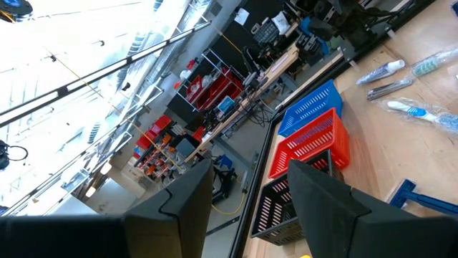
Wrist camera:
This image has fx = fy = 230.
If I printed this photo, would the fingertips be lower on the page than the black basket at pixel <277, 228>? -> No
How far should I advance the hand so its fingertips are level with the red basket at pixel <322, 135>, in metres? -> 0.337m
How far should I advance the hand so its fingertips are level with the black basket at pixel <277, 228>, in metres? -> 0.168m
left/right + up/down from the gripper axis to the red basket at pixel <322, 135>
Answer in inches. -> Right by 6.8in; down by 4.4in
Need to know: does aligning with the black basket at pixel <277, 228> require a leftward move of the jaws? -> No
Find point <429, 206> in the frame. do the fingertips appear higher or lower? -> Higher
